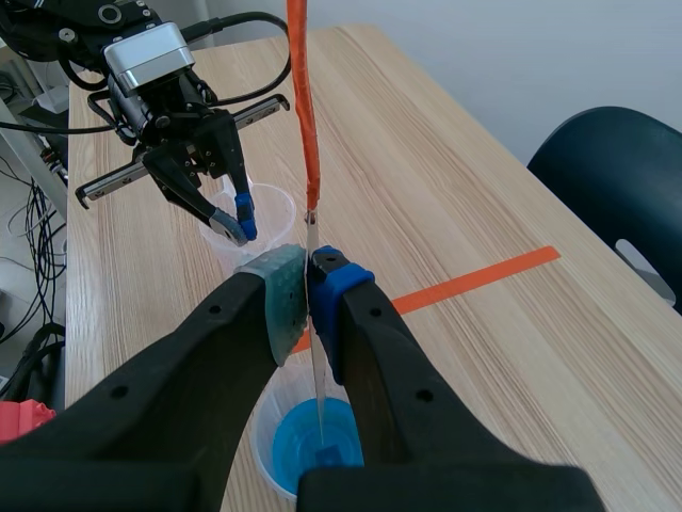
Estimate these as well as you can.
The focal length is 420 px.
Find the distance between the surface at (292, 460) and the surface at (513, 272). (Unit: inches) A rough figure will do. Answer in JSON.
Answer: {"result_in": 12}
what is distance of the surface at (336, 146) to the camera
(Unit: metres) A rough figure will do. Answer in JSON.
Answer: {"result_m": 0.63}
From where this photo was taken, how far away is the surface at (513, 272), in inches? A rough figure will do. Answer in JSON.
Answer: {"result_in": 19}
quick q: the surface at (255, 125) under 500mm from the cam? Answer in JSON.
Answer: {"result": false}
